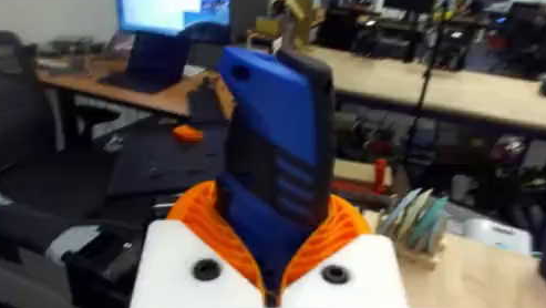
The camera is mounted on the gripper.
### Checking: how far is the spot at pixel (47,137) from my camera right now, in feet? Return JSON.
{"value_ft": 6.1}

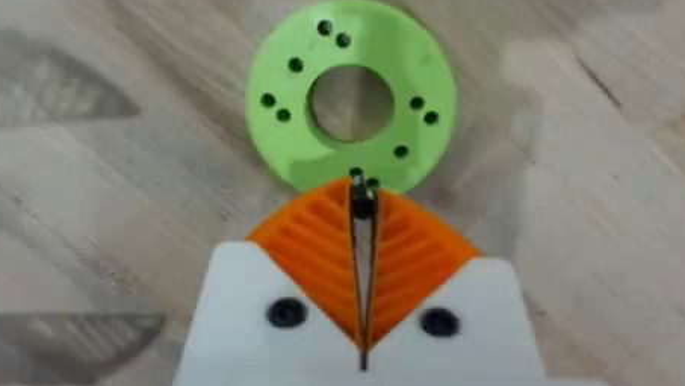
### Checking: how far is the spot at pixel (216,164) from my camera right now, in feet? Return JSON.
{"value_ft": 0.9}

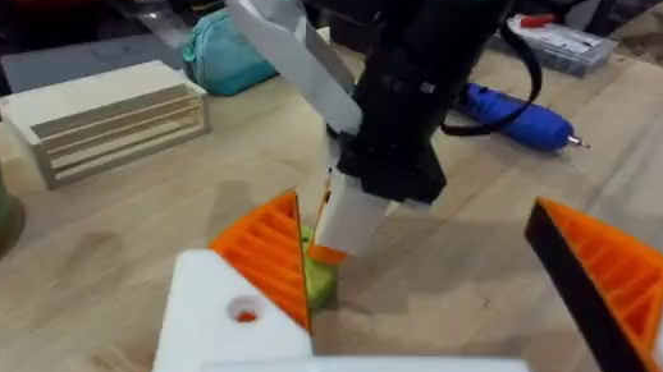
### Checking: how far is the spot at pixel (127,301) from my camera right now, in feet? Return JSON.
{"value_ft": 1.1}

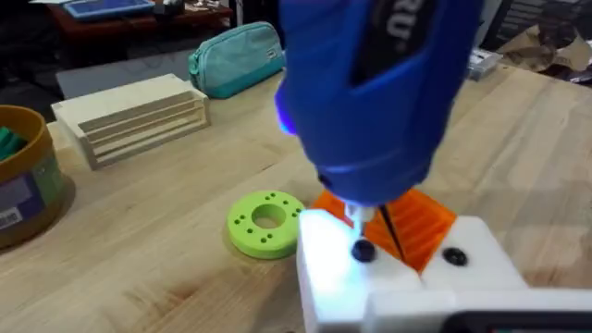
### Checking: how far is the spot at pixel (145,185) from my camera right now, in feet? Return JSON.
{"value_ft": 1.4}

